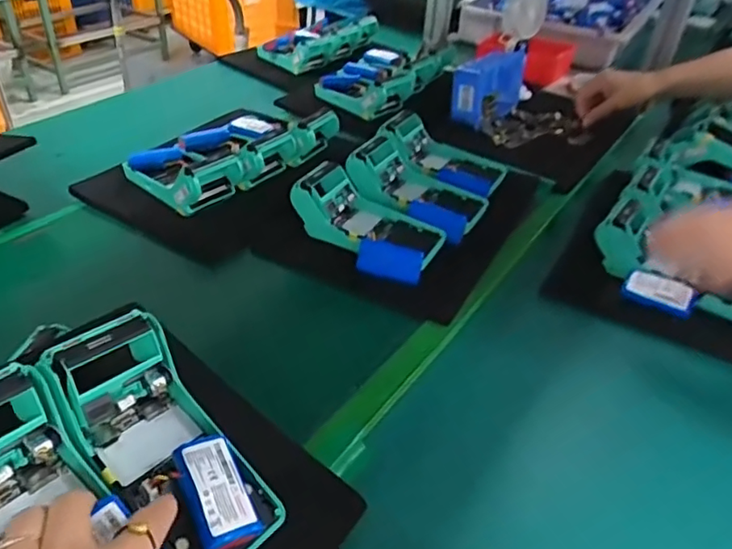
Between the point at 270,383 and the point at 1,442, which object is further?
the point at 270,383

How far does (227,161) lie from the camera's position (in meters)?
0.675

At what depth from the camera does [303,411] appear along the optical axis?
1.818 ft

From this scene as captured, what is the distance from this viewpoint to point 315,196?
2.074 feet

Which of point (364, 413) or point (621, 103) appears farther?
point (621, 103)

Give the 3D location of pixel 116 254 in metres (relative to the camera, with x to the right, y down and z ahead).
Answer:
(-0.284, -0.023, 0.635)

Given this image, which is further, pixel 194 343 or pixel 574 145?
pixel 574 145

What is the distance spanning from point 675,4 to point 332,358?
839 mm

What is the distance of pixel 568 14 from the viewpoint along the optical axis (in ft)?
4.200

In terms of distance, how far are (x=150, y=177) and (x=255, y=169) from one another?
135 mm

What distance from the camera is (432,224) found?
66.8 cm

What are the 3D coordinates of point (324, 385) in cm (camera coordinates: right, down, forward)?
(-4.2, 10.9, 56.4)

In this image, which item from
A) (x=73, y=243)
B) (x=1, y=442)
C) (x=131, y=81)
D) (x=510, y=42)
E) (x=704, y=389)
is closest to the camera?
(x=1, y=442)

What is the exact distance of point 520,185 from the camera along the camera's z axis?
792mm

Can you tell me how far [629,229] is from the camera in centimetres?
63.8

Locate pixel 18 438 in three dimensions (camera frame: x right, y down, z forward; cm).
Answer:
(-19.4, 9.2, 30.7)

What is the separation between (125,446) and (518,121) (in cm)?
82.7

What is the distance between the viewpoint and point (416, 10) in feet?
4.469

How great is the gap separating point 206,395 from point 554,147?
0.726 meters

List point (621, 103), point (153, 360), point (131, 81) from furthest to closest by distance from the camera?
point (131, 81) → point (621, 103) → point (153, 360)

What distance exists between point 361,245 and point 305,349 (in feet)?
0.412

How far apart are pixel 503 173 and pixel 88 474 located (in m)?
0.625

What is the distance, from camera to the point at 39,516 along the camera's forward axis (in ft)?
0.891
